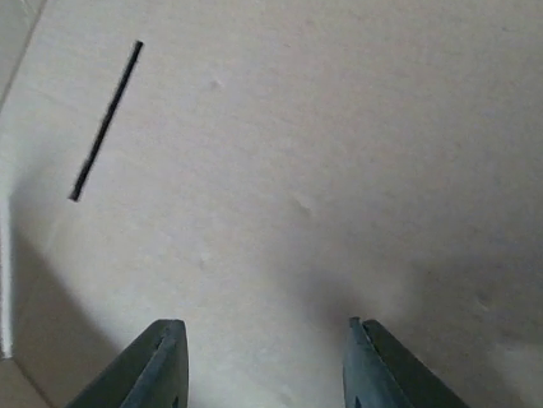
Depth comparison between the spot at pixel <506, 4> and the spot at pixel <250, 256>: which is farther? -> the spot at pixel <250, 256>
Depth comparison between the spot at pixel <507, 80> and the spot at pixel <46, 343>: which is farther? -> the spot at pixel <46, 343>
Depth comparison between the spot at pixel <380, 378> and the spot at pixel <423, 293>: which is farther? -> the spot at pixel <423, 293>
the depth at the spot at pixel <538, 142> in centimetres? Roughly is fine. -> 11 cm
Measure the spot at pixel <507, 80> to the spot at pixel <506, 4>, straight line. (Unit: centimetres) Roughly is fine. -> 2 cm
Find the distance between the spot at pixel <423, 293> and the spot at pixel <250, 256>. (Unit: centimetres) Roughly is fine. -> 5 cm
